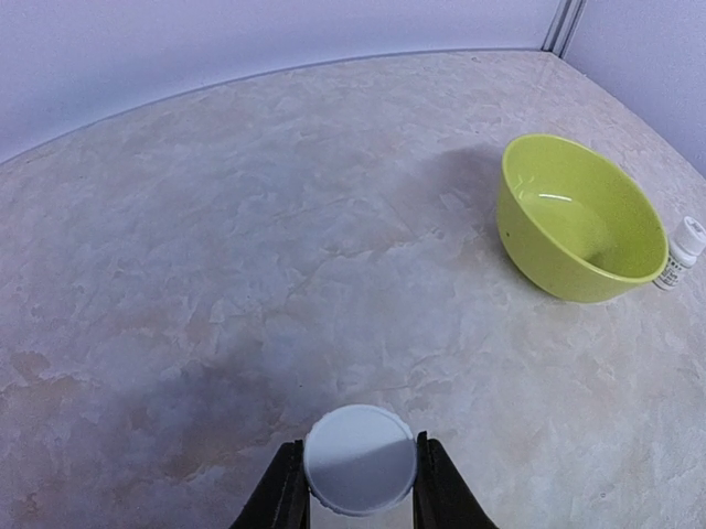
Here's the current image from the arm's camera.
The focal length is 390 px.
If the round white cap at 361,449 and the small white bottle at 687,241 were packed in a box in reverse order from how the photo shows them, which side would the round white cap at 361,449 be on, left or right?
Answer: right
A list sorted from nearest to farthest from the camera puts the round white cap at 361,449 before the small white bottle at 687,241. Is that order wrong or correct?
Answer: correct
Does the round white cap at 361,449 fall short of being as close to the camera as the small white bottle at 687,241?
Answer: no
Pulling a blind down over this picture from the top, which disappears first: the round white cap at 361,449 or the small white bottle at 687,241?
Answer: the small white bottle
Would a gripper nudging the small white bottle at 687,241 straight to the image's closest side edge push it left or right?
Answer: right
